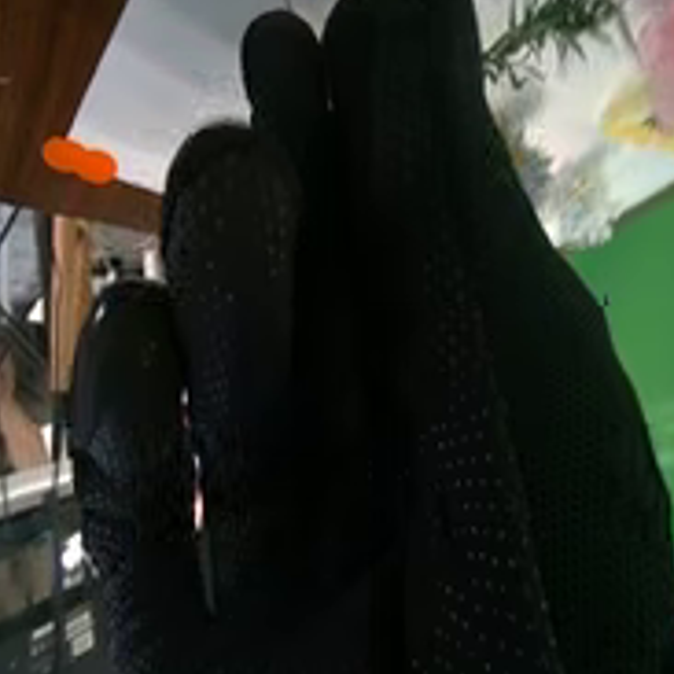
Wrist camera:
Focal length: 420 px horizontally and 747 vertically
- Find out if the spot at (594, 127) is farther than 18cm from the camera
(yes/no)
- yes
